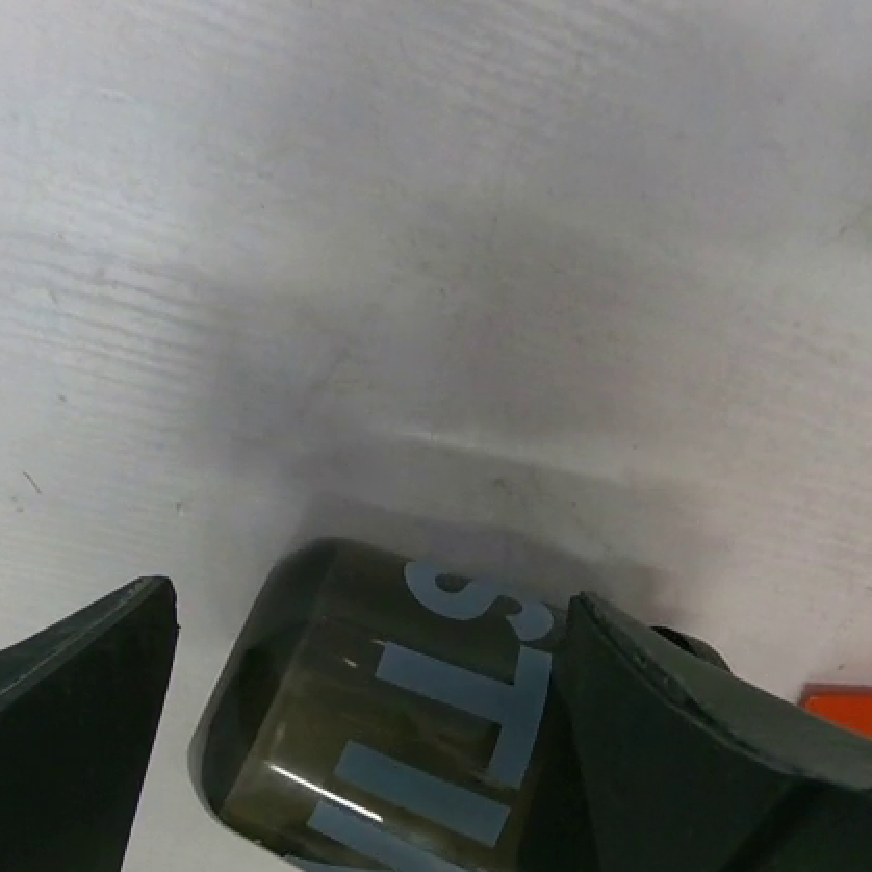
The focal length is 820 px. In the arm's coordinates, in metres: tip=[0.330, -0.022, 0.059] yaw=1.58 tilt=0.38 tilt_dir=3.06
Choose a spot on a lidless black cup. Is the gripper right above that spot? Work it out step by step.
Lidless black cup: pixel (386, 744)
Where the gripper would land: (367, 484)
Error right in the image ≈ 0.004 m
Error up in the image ≈ -0.019 m
Image right, in the arm's axes = (cos(yaw), sin(yaw)) = (cos(1.58), sin(1.58)) = (-0.009, 1.000)
Image up, in the arm's axes = (-sin(yaw), cos(yaw)) = (-1.000, -0.009)
Move = error right × image right + error up × image up = 0.004 × (-0.009, 1.000) + (-0.019) × (-1.000, -0.009) = (0.019, 0.004) m
Target = tip + move = (0.330, -0.022) + (0.019, 0.004) = (0.349, -0.018) m
Length of the move = √(0.019² + 0.004²) = 0.019 m
Lined up (within 0.02 m)? 0.019 < 0.02, so yes
